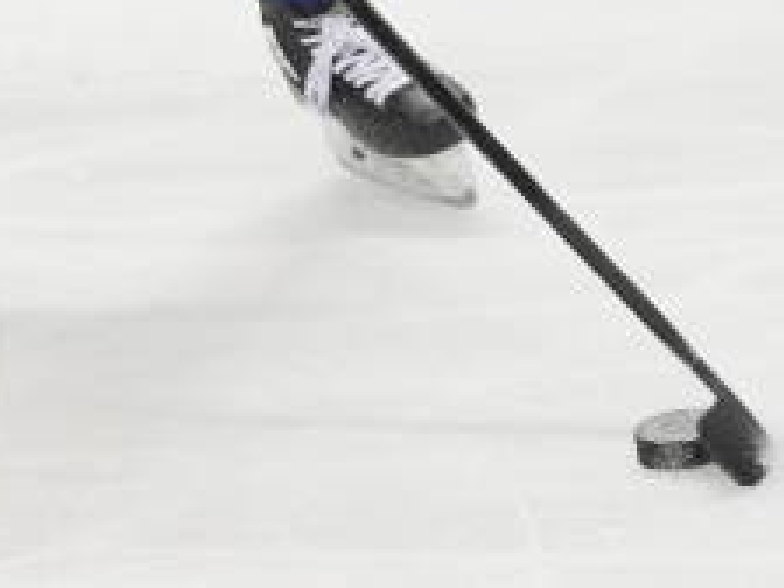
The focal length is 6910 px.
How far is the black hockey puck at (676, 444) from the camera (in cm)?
382.6
